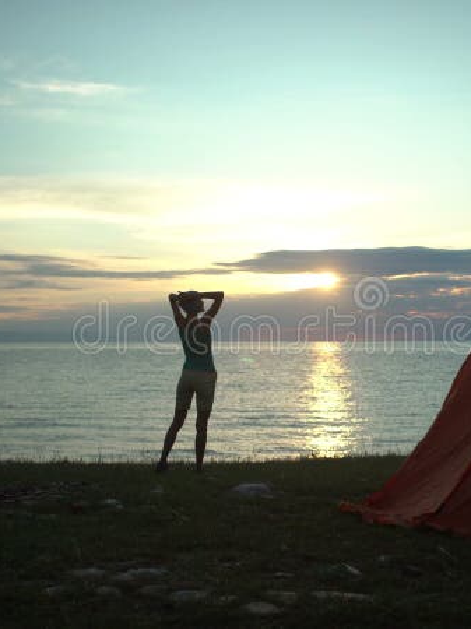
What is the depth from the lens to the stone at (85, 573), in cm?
677.0
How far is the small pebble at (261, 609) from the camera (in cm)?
571.1
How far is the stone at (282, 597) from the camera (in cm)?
605.9
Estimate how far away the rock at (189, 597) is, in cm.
604.3
